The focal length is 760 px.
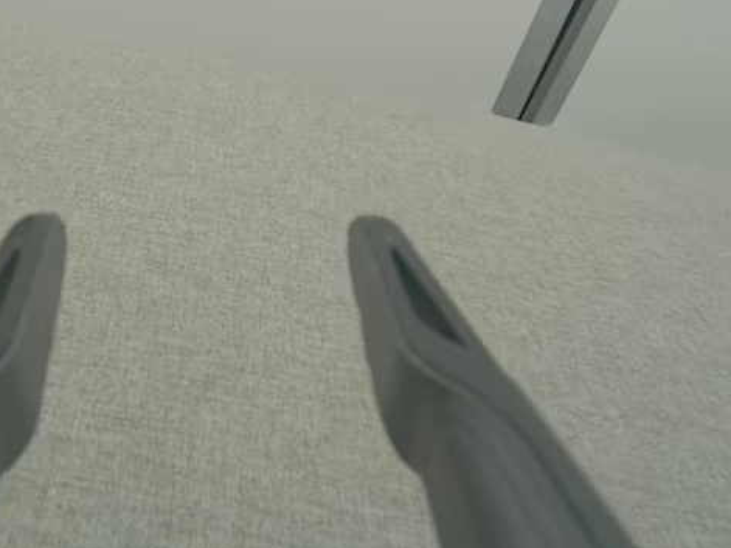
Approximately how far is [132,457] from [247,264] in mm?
92

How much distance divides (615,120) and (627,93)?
29 millimetres

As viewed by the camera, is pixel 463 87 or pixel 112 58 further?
pixel 463 87

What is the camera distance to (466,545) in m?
0.073

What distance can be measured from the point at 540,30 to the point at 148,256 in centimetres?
59.3

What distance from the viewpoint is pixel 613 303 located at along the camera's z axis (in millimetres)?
320

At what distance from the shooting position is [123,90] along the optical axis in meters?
0.359

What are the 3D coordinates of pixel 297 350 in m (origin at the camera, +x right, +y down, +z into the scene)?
(-0.022, 0.024, 0.248)

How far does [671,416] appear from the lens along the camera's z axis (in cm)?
27.9

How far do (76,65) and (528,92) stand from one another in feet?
1.735

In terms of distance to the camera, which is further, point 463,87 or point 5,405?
point 463,87

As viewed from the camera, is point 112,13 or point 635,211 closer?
point 635,211

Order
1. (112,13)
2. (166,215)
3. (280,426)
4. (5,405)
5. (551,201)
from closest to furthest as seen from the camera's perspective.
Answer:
(5,405) → (280,426) → (166,215) → (551,201) → (112,13)

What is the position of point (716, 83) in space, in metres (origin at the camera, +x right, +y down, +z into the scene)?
(0.340, -0.190, 0.791)

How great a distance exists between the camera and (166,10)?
70.5cm

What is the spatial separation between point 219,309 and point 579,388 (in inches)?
4.84

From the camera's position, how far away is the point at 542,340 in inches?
11.36

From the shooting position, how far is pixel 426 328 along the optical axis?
0.086 metres

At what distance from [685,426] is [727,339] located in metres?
0.064

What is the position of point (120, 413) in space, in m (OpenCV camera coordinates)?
(-0.067, 0.039, 0.207)

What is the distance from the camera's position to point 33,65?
0.358m

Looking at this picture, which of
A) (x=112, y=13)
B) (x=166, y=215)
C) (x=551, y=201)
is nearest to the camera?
(x=166, y=215)

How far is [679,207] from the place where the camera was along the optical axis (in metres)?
0.415
